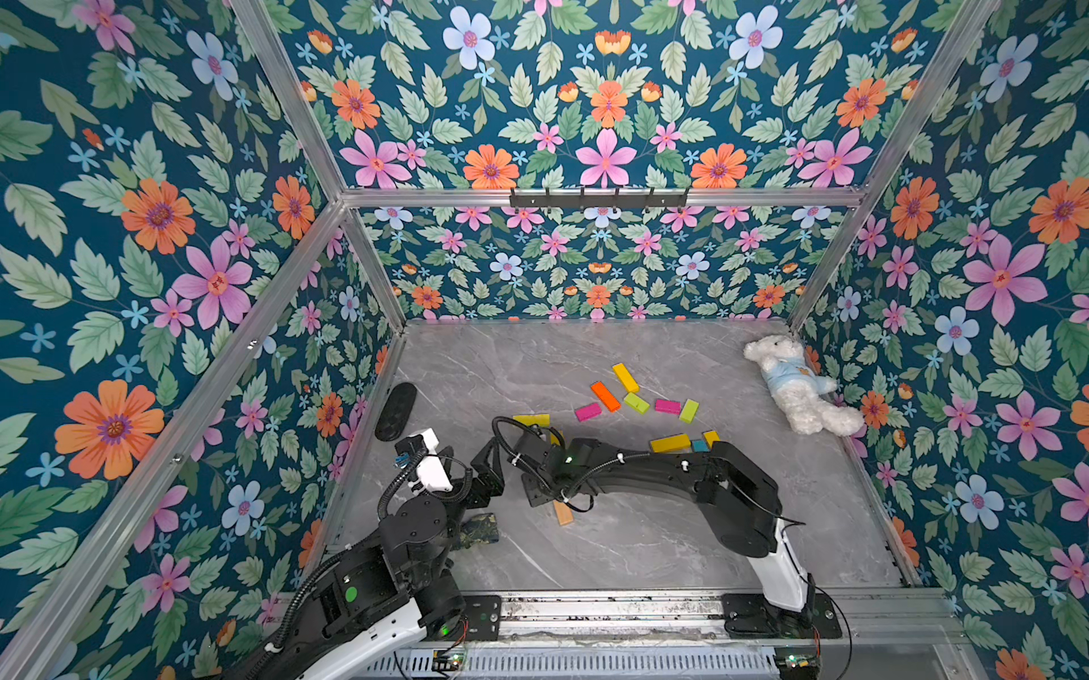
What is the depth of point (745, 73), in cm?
76.9
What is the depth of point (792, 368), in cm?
99.6
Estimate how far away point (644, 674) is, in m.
0.701
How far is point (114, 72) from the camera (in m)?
0.515
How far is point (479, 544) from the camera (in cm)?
83.0
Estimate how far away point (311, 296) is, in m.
0.891
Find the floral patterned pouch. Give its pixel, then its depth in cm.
(486, 528), 83.4 cm
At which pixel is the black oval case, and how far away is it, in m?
(397, 408), 1.008 m
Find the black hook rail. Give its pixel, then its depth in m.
(617, 200), 0.935 m
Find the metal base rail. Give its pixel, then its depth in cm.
(885, 616), 76.4 cm
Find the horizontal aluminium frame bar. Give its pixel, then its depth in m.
(347, 197), 0.947 m
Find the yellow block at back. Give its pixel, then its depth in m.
(624, 375), 1.095 m
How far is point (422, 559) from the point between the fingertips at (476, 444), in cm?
21.1
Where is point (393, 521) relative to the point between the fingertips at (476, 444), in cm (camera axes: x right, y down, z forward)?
-4.5, 4.5, -20.6
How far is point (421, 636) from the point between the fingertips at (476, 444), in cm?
29.1
